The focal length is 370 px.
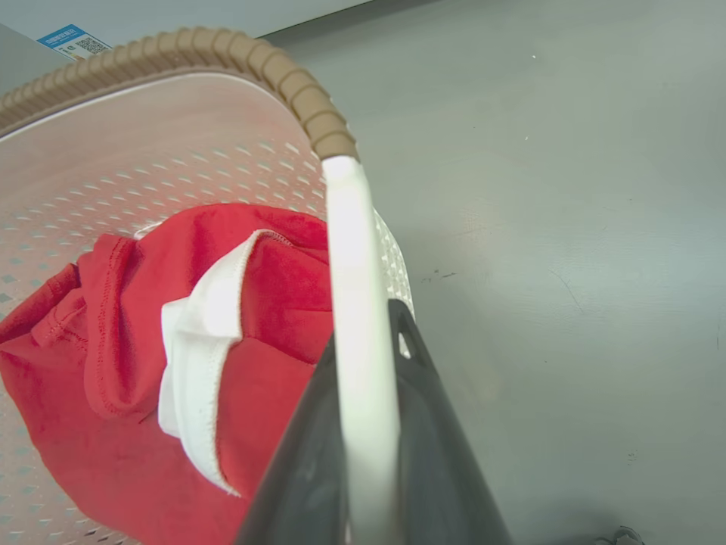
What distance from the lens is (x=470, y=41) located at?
0.364 meters

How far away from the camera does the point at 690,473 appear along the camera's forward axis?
0.252 meters

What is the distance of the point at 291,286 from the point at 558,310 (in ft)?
0.739

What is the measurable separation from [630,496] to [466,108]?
1.174ft

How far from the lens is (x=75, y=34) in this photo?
1.488 ft

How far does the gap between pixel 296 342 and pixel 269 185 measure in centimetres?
8.0

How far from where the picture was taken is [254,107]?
143 mm

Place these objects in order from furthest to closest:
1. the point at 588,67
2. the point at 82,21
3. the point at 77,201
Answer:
the point at 82,21, the point at 588,67, the point at 77,201

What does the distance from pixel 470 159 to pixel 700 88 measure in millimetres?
210

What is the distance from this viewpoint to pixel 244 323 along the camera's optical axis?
0.165m

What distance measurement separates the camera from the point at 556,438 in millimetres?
285

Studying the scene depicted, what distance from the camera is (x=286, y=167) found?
179 mm

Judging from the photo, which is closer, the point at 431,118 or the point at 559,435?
the point at 559,435

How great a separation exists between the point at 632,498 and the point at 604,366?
0.106m

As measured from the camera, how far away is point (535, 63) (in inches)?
13.38

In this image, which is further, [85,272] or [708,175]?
[708,175]

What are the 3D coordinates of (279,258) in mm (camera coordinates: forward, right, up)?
(188, -41, 7)

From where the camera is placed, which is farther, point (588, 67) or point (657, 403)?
point (588, 67)

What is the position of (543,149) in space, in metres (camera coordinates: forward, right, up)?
(0.323, 0.157, 0.107)

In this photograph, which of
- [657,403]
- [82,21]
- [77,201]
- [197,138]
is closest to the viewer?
[197,138]

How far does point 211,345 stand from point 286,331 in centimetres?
3.7

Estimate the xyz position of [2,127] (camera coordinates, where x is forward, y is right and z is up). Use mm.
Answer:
(163, -149, 60)

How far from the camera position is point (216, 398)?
13.6 cm
